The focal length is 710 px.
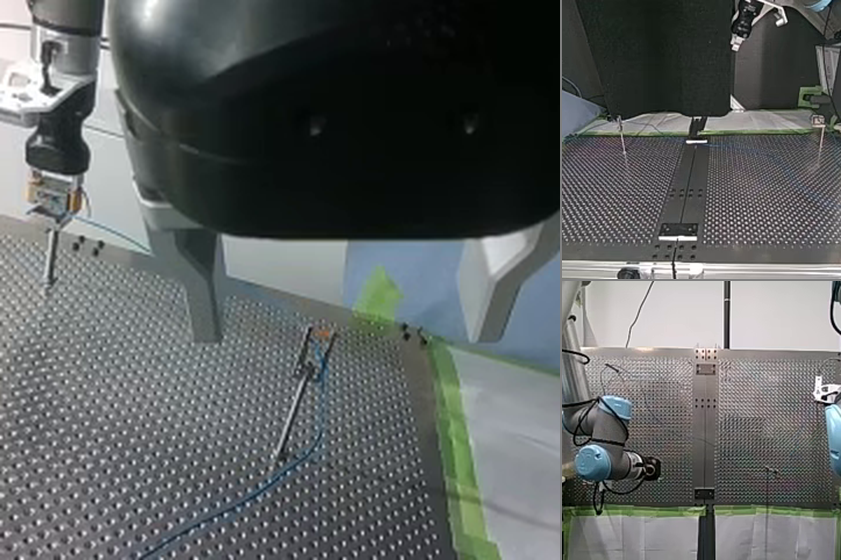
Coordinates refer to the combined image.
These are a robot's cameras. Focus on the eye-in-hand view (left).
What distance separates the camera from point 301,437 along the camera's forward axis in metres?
0.82

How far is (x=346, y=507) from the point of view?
73.4cm

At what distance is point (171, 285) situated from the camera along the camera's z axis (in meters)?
1.05

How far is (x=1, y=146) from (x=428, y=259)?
0.92 meters

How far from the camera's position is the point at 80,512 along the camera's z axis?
636mm

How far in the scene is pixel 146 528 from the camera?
0.64 m

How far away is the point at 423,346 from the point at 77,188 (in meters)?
0.57

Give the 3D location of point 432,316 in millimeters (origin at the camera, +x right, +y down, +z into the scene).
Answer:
(284, 67, 1313)

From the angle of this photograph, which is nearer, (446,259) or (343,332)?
(343,332)

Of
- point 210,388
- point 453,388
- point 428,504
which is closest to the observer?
point 428,504

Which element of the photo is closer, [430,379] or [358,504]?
[358,504]

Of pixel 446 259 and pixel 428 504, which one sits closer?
pixel 428 504

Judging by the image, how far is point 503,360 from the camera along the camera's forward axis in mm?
1145

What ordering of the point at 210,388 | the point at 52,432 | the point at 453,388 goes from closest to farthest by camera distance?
the point at 52,432 < the point at 210,388 < the point at 453,388

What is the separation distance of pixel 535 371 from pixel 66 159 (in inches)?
30.74

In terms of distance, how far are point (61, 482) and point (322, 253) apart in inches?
38.13

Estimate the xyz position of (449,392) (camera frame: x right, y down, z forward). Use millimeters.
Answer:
(240, 161, 998)

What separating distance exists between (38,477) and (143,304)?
35.7 centimetres

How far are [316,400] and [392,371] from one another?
0.16 m

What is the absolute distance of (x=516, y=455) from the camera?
0.92 m

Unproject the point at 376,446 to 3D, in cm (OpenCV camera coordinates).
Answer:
(11.6, 20.0, 84.2)

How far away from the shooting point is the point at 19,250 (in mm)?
1021

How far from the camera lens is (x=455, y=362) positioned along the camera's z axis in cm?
108.9
